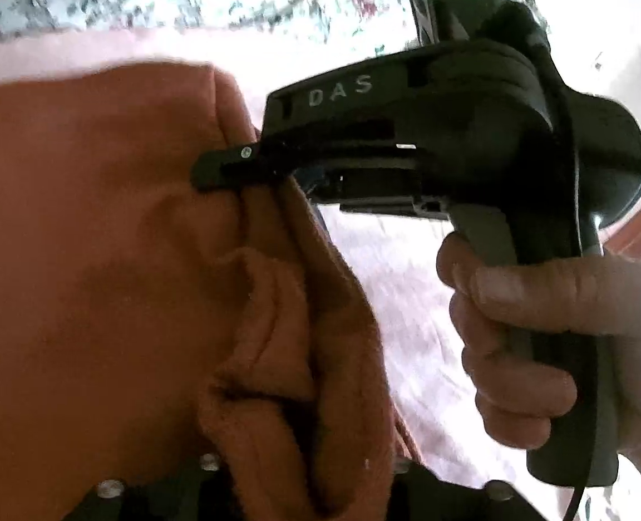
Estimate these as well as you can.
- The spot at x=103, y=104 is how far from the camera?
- 149 millimeters
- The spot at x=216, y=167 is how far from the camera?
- 141 millimeters
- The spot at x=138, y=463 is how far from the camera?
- 85 millimeters
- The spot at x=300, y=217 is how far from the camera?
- 136 millimeters
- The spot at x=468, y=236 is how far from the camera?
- 97 millimeters
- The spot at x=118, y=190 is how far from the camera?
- 131 millimeters
